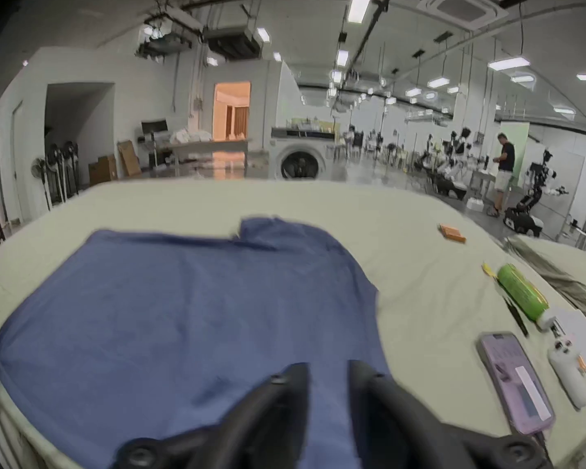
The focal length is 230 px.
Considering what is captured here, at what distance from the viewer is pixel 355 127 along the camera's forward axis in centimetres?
710.4

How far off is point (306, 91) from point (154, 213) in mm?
8429

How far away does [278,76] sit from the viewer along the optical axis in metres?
5.778

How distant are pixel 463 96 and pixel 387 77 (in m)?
2.944

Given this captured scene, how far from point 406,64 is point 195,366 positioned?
31.698 feet

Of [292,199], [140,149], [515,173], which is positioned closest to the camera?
[292,199]

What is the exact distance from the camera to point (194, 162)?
5948 mm

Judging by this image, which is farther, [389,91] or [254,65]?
[389,91]

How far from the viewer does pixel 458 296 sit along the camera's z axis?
1.061ft

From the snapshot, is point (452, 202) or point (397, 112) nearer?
point (452, 202)

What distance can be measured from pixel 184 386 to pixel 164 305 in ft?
0.450

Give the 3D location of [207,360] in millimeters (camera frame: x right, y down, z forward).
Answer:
(-104, 139, 231)

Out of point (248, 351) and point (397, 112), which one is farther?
point (397, 112)

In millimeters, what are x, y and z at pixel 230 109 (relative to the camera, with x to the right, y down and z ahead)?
(-2066, -3907, 6562)

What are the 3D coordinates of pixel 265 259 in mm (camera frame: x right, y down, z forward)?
(-50, 44, 412)

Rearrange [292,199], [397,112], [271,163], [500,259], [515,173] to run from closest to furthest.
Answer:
[500,259] < [292,199] < [271,163] < [515,173] < [397,112]

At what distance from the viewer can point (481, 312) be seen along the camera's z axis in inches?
11.03

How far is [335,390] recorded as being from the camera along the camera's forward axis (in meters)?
0.195

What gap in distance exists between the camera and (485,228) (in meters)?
2.475

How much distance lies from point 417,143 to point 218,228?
8255 millimetres

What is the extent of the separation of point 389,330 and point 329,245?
219mm

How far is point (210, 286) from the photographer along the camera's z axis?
34.6 cm

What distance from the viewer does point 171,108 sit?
5585 mm
